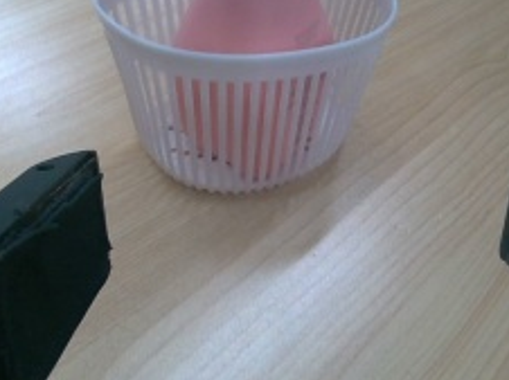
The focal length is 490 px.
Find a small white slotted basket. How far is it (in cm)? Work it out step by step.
Location: (244, 118)
Edge pixels: (109, 44), (368, 79)
Apparent size = √((368 - 109)² + (79 - 44)²) = 261 px
Real size ≈ 12.1 cm
Depth = focal length · real size / apparent size = 490 · 12.1 / 261 = 22.7 cm
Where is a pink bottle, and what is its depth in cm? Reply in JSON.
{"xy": [255, 12], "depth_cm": 20.6}
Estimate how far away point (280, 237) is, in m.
0.256
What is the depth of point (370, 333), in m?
0.226
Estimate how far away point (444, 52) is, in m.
0.372
